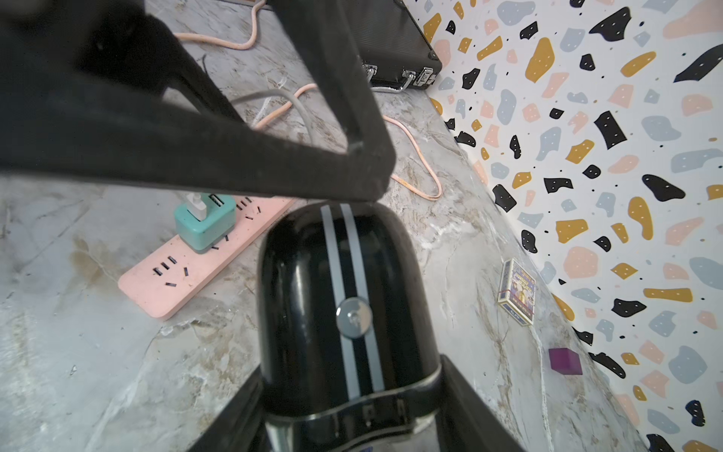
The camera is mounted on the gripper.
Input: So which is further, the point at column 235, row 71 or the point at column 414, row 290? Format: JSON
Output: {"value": "point at column 235, row 71"}
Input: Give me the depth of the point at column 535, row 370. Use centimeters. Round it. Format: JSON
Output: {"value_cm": 39}
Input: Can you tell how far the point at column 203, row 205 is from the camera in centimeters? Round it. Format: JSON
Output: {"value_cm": 19}
